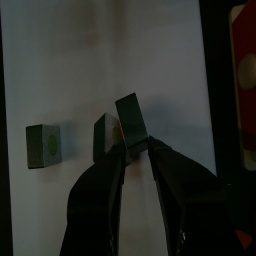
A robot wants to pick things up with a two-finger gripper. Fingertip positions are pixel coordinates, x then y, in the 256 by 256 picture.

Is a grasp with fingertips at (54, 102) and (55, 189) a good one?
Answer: Yes

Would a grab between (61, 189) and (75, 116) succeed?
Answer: No

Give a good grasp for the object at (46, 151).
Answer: [[42, 181], [56, 110]]

